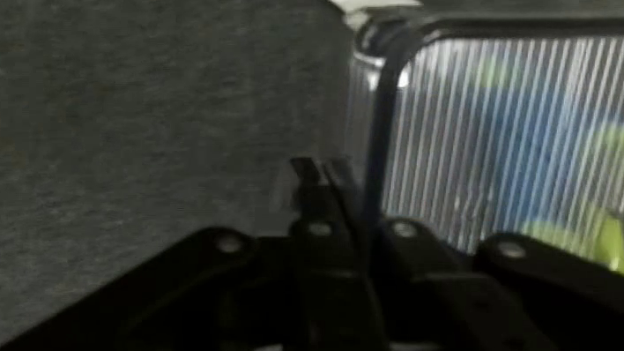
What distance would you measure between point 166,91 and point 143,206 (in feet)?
0.113

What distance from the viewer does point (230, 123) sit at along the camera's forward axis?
0.188 metres

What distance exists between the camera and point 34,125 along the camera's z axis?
0.553ft

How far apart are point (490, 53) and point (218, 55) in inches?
2.93

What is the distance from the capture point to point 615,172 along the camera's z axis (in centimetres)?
20.6

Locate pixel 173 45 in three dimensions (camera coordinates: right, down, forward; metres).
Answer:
(-0.039, -0.037, 0.177)

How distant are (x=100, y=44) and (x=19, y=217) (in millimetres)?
53

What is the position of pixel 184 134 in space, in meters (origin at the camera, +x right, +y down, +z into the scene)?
(-0.037, -0.012, 0.184)

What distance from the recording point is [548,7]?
213 mm

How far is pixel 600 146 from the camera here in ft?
0.660

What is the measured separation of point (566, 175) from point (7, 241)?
0.163 metres

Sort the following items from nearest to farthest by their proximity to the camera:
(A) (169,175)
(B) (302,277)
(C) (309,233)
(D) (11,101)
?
(B) (302,277) → (C) (309,233) → (D) (11,101) → (A) (169,175)

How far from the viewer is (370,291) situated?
10.5 centimetres

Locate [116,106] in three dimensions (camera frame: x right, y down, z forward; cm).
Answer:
(-5.5, -1.9, 17.5)

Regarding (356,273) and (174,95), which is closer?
(356,273)

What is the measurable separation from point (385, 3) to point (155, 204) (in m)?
0.089

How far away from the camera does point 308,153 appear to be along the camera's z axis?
198 millimetres

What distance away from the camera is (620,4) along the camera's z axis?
0.221 meters

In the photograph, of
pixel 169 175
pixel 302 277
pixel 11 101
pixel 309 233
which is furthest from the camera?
pixel 169 175

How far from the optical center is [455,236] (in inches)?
8.24

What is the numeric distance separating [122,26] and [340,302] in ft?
0.356

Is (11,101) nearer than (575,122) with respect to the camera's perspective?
Yes

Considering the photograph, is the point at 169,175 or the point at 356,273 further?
the point at 169,175
